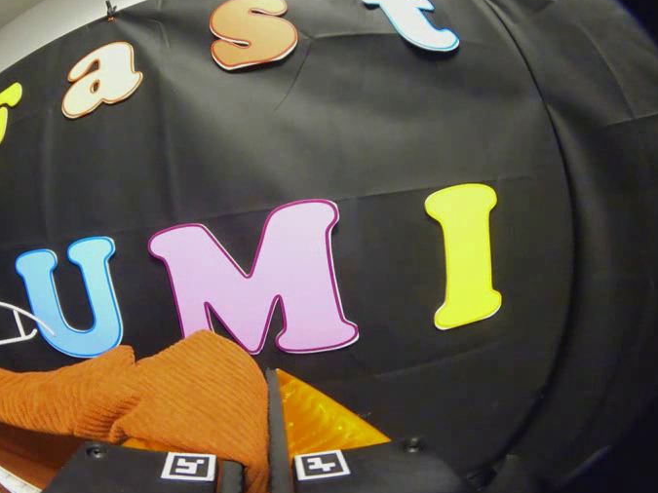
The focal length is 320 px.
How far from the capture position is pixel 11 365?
464mm

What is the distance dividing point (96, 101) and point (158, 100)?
0.176 meters

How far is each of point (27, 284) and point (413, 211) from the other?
867mm

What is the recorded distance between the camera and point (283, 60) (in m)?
0.520

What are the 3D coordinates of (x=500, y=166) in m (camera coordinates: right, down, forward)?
(0.365, -0.172, 0.551)

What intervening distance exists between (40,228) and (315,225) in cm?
61.7

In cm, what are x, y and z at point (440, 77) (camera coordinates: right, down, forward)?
(26.3, -38.9, 54.2)

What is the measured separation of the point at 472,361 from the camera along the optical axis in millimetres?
561

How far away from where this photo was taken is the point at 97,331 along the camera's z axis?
0.502 m

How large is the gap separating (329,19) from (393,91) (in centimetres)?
25.1

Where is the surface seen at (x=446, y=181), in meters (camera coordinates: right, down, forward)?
(0.226, -0.130, 0.543)

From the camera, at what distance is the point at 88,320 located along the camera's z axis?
498mm

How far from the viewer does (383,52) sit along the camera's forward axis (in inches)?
21.01

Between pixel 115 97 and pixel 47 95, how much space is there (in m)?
0.257

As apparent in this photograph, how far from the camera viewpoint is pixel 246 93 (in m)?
0.516

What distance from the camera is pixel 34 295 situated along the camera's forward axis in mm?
473

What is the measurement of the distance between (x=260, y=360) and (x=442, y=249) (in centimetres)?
39.7

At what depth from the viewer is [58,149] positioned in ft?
1.554
